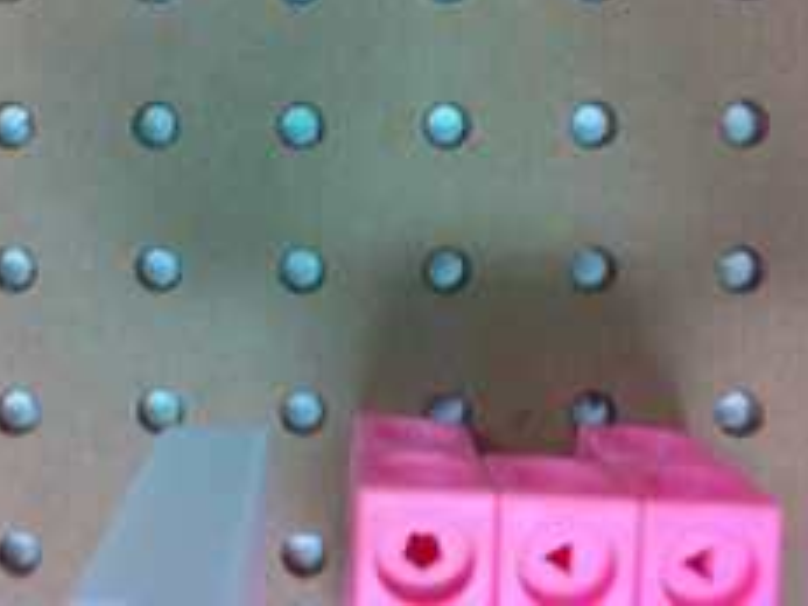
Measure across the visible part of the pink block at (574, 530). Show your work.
Physical size ≈ 1.9 cm
Opposite edges: (501, 530), (638, 530)
Apparent size = 638 - 501 = 137 px
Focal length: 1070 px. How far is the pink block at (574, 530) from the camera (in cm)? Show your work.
Distance = focal length * physical size / apparent size = 1070 * 1.9 / 137 = 14.8 cm
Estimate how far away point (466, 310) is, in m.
0.187
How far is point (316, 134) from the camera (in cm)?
18.7
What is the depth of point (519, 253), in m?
0.187
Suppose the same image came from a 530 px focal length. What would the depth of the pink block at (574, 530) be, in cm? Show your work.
Distance = focal length * physical size / apparent size = 530 * 1.9 / 137 = 7.4 cm
